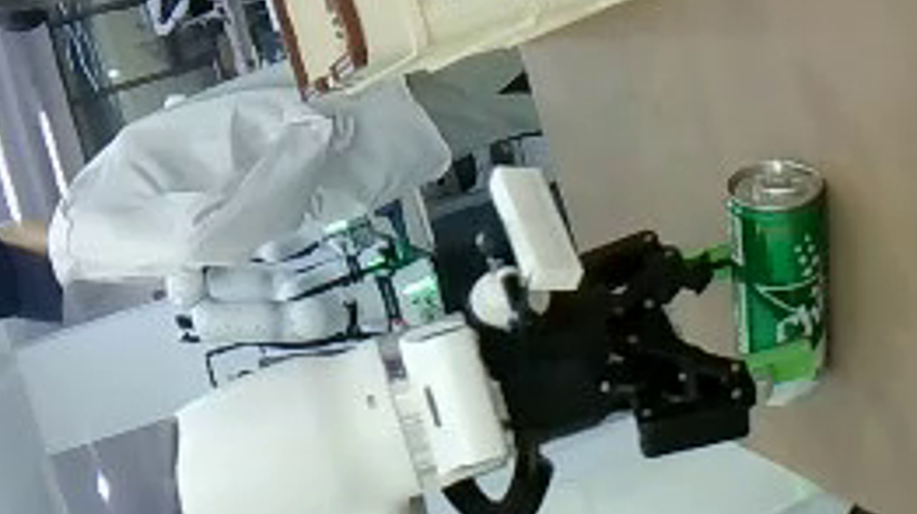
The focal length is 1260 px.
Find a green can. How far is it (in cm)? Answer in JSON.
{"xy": [778, 201], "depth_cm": 64.7}
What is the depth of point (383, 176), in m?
2.05
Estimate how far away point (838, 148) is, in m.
0.63
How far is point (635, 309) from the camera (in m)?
0.67
